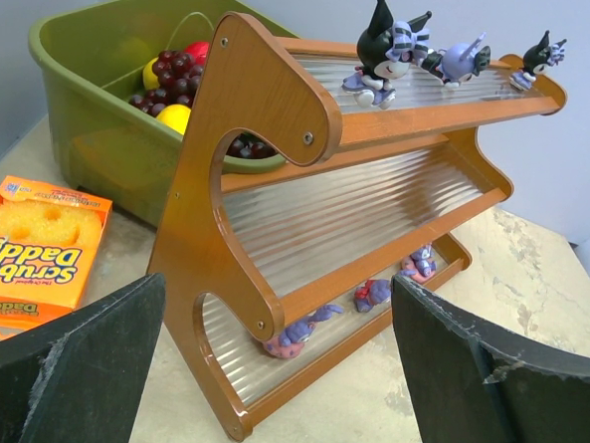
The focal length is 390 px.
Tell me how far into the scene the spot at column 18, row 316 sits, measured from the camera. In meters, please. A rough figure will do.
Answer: Close to 0.34 meters.
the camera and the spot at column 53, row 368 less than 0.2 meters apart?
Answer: Yep
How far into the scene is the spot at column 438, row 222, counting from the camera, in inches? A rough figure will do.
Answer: Looks like 18 inches.
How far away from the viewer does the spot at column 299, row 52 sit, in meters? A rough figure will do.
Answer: I'd say 0.26 meters.
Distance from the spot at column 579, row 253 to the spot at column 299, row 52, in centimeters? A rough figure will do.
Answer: My estimate is 104 centimeters.
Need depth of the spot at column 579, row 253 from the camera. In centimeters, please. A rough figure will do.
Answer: Close to 98 centimeters.
